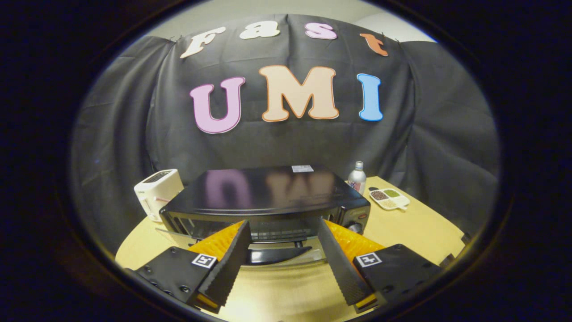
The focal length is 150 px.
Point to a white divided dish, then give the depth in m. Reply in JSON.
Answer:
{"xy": [389, 199], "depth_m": 0.464}

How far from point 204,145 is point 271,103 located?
16.20 inches

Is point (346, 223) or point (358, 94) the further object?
point (358, 94)

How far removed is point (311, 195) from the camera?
0.700 feet

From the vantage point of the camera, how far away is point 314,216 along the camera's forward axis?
0.180 metres

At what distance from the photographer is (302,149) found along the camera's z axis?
2.255ft

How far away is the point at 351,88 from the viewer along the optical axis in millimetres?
594

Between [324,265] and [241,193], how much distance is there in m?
0.250

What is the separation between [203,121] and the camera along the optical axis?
0.616m

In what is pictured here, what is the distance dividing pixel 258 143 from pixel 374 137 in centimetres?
62.2

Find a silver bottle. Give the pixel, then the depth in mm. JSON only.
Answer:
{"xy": [357, 177], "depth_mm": 419}

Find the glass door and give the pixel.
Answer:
[286, 255]

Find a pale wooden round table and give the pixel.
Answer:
(416, 227)

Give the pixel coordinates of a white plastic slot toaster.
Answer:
[157, 192]

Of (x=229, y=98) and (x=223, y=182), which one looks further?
(x=229, y=98)

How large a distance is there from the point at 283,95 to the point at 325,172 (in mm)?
488

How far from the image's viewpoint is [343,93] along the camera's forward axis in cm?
60.3

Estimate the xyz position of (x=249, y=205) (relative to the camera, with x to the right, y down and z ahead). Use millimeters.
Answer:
(-55, 62, 191)

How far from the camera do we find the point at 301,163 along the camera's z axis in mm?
713

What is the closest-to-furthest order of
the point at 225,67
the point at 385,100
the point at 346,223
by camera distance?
the point at 346,223, the point at 225,67, the point at 385,100

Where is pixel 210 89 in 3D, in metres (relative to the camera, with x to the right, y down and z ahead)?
(-0.399, -0.449, 0.558)

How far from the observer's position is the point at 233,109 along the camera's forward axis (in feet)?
1.973
